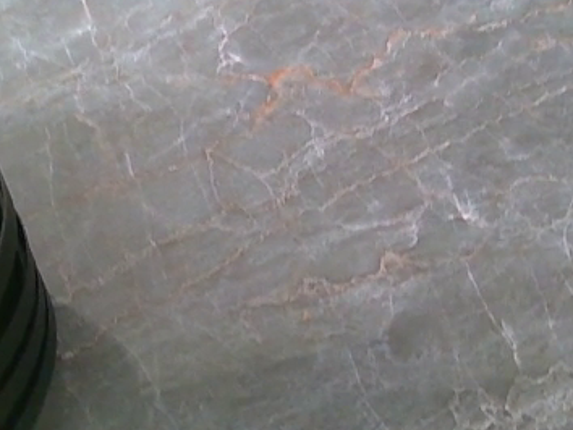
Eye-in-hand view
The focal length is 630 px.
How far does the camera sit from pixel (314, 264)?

7.1 inches

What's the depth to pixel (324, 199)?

7.6 inches

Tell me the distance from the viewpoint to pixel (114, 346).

6.7 inches

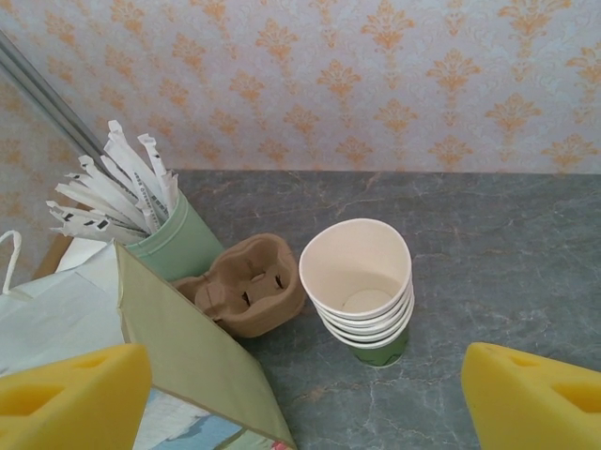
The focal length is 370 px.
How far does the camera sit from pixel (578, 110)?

16.7 inches

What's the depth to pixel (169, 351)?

9.1 inches

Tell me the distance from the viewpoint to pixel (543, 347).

14.7 inches

